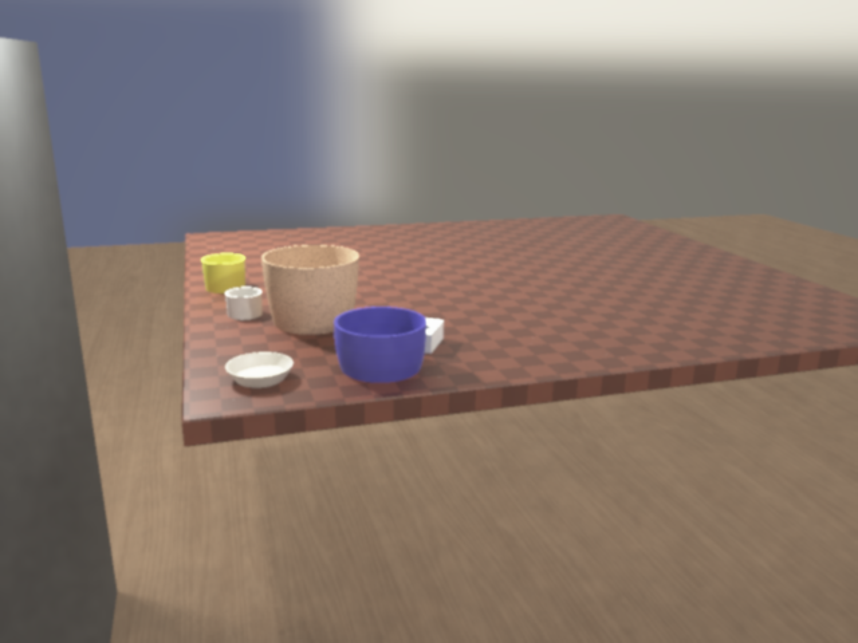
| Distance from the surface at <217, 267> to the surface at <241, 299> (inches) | 5.4 inches |
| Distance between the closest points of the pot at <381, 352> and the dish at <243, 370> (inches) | 2.0 inches |
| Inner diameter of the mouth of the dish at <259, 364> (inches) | 2.8 inches |
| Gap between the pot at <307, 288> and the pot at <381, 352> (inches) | 3.0 inches |
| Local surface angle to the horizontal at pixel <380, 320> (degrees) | 88° |
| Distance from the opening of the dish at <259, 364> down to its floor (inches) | 0.5 inches |
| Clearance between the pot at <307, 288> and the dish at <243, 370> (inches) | 4.2 inches |
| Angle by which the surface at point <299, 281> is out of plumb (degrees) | 3° |
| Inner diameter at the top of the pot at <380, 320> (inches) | 4.0 inches |
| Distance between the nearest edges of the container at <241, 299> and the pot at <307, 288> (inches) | 0.8 inches |
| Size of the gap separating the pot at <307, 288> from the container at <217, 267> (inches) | 5.0 inches |
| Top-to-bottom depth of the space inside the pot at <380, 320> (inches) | 2.1 inches |
